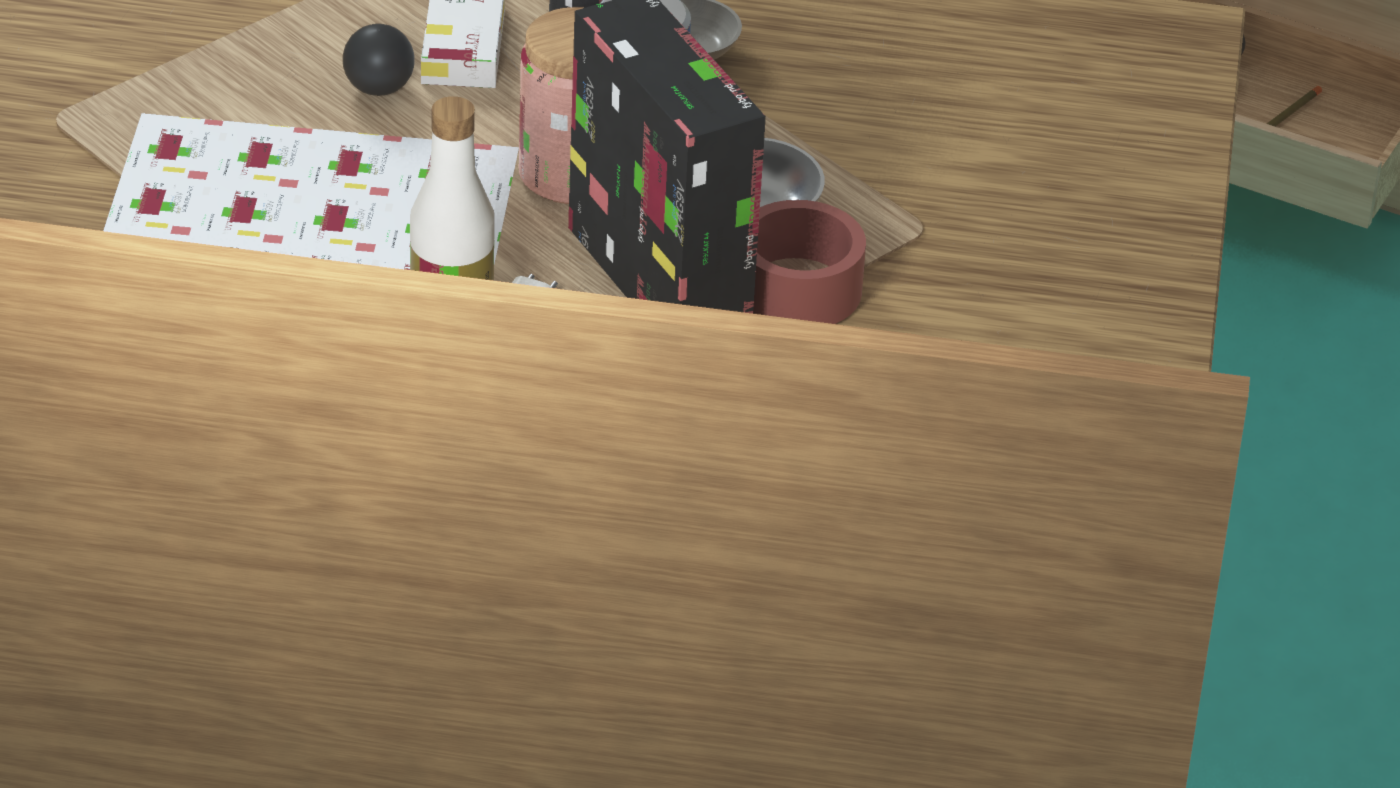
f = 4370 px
the ball at (x=378, y=59) → the box at (x=462, y=42) length	8 cm
point (x=1255, y=783) z distance from camera	419 cm
the ball at (x=378, y=59) camera distance	341 cm
camera range to point (x=332, y=343)	279 cm
the box at (x=462, y=42) farther than point (x=498, y=684) by	51 cm
Euclidean point (x=396, y=213)–point (x=498, y=684)	51 cm
sensor-to-point (x=1085, y=53) distance	354 cm
